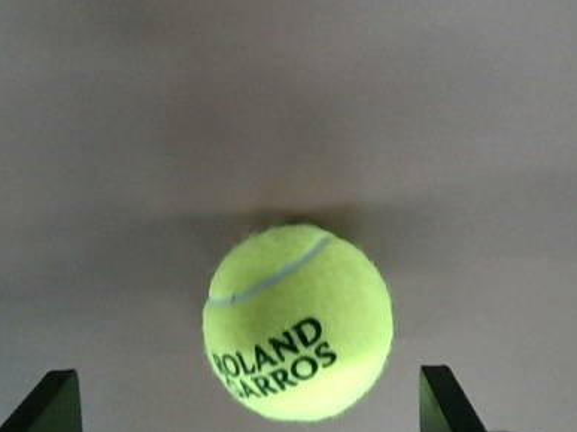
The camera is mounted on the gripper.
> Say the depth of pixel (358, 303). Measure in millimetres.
186 mm
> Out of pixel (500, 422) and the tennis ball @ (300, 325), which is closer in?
the tennis ball @ (300, 325)
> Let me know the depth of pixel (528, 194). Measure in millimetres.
221 mm
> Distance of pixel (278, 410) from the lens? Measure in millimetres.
191 mm
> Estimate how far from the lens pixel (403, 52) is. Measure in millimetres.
195 mm
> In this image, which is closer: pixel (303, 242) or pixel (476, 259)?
pixel (303, 242)
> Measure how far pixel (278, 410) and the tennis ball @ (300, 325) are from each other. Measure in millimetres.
33 mm
